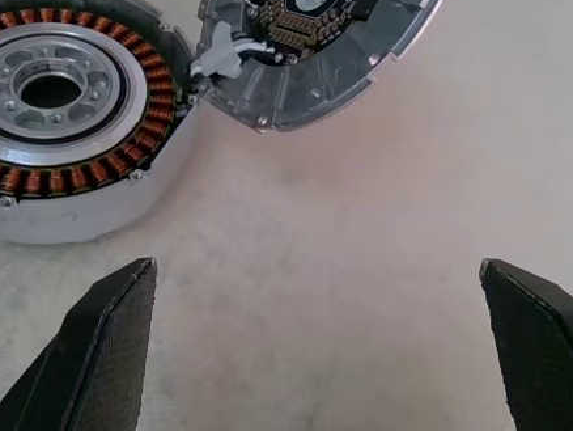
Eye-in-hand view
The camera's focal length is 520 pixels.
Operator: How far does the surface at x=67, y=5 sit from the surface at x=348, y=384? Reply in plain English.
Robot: The surface at x=67, y=5 lies at a distance from the surface at x=348, y=384 of about 15.8 centimeters.
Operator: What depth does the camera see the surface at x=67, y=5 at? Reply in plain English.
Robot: The camera sees the surface at x=67, y=5 at a depth of 17.7 centimeters.
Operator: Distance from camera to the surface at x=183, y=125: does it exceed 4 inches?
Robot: Yes
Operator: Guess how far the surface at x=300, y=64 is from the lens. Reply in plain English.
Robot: Relative to the camera, the surface at x=300, y=64 sits at a depth of 13.6 centimeters.
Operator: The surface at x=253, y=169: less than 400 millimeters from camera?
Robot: Yes
